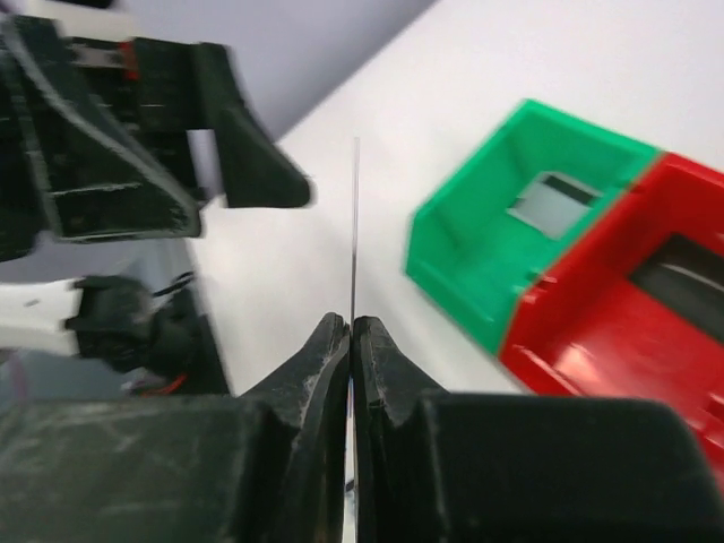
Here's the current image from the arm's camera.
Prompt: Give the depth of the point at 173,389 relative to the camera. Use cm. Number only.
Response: 52.6

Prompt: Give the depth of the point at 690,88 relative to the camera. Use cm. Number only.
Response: 38.9

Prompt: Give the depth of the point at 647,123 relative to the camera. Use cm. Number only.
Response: 39.3

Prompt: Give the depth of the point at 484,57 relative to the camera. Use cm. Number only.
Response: 53.5

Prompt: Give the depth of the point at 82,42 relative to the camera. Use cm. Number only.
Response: 21.2

